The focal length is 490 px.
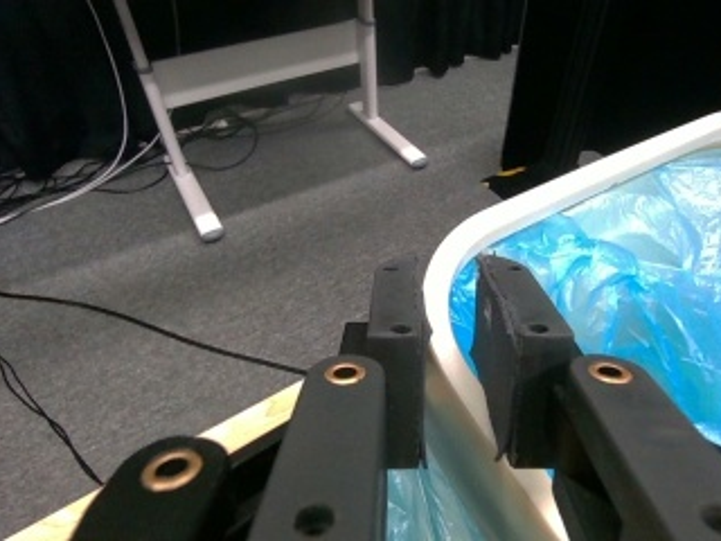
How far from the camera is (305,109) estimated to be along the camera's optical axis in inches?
79.89

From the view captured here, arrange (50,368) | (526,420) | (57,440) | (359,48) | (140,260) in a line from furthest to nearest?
1. (359,48)
2. (140,260)
3. (50,368)
4. (57,440)
5. (526,420)

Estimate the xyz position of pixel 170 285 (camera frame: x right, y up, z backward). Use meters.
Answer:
(-0.519, -0.041, -1.390)

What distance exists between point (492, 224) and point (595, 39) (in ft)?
4.175

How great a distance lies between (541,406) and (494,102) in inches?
85.06

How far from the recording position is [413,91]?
2.112 m

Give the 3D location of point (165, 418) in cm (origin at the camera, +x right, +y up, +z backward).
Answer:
(-42.9, -32.8, -111.9)

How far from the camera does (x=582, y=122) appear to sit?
1324 mm

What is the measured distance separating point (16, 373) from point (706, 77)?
5.731 ft

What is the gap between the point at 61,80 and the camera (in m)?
1.611

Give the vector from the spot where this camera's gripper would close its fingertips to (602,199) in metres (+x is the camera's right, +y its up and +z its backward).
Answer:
(0.067, 0.033, -0.054)

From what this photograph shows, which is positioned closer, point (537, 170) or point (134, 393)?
point (134, 393)

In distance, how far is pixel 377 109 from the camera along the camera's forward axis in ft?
6.182

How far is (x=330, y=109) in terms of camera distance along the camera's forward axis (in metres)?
2.025

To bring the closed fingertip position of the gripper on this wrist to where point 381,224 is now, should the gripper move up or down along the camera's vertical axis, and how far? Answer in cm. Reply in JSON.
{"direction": "up", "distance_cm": 15.1}

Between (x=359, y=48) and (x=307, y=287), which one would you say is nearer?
(x=307, y=287)

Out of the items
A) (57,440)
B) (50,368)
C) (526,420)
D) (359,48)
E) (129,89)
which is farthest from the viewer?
(359,48)

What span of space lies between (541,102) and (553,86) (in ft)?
0.189

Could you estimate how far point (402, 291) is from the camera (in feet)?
0.309

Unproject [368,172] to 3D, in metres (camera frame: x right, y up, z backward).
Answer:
(0.031, 0.342, -1.715)

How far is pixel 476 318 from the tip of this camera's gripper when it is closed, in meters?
0.013

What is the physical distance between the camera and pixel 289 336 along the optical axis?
4.101 ft

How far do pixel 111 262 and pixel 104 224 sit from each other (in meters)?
0.189

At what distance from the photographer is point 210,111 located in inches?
76.90

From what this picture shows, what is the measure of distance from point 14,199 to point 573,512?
1991 millimetres

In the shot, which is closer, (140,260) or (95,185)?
(140,260)

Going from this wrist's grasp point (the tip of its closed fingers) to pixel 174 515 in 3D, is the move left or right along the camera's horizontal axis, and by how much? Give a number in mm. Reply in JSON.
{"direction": "left", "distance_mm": 39}
